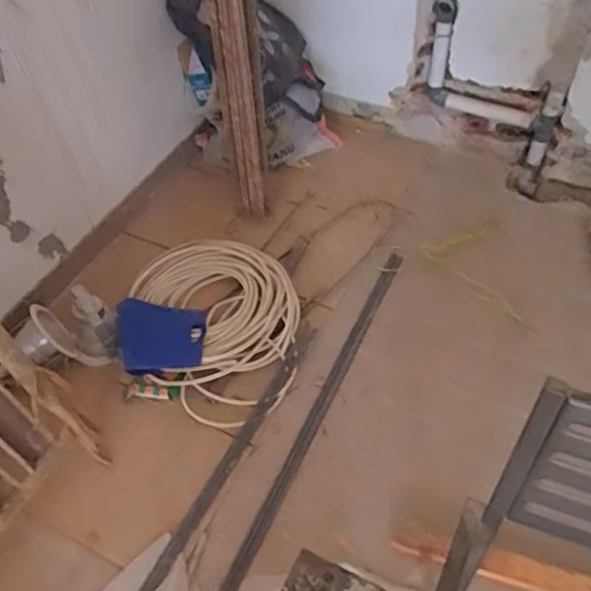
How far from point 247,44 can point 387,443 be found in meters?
1.109

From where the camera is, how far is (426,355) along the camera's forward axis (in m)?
1.636

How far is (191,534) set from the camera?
1.281m

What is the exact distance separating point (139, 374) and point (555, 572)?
3.299 feet

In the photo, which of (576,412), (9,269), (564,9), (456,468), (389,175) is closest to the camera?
(576,412)

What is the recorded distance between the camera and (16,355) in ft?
3.637

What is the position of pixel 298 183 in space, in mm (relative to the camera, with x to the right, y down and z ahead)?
(11, -367, 1991)

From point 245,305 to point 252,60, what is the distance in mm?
684

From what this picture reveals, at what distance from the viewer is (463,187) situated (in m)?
2.141

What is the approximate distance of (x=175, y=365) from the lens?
1.480 meters

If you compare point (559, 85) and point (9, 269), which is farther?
point (559, 85)

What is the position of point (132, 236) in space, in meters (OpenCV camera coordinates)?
(-0.496, -0.178, 1.846)

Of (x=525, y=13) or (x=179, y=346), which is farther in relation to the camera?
(x=525, y=13)

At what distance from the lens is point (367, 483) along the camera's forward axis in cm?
136.9

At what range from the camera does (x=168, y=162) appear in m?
2.024

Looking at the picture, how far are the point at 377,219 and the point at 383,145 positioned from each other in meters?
0.428

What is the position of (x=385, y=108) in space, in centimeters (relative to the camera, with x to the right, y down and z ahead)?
(31.5, -66.0, 213.9)

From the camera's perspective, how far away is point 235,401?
1487 mm

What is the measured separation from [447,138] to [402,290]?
0.676 m

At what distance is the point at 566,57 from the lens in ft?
5.853

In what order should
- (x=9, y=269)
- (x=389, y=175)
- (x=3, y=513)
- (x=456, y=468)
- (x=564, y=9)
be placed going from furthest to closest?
(x=389, y=175) > (x=564, y=9) > (x=9, y=269) > (x=456, y=468) > (x=3, y=513)

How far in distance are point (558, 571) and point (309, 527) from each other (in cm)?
50.7

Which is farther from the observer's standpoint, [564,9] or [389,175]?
[389,175]
